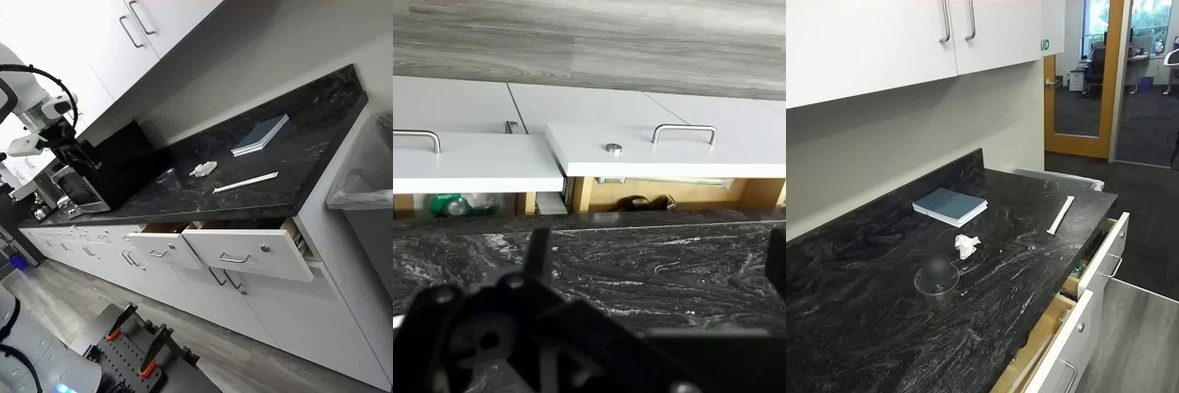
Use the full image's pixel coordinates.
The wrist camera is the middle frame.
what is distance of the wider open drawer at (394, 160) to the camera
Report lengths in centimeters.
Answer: 51 centimetres
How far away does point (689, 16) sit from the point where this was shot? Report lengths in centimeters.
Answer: 134 centimetres
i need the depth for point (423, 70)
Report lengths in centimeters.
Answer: 118 centimetres
